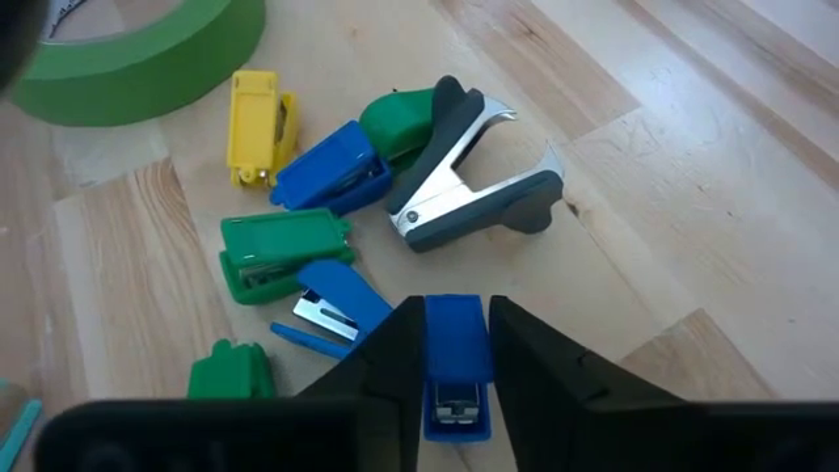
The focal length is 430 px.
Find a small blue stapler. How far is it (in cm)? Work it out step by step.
Location: (338, 177)
Opposite edges: (307, 152), (350, 211)
Size in pixels = √((350 - 307)² + (211 - 152)²) = 73 px
Real size ≈ 2.4 cm
Depth = focal length · real size / size in pixels = 430 · 2.4 / 73 = 14.1 cm
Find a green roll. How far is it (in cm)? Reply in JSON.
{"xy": [112, 80], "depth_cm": 15.6}
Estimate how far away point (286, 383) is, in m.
0.127
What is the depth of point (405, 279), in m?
0.141
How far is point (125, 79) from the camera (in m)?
0.157
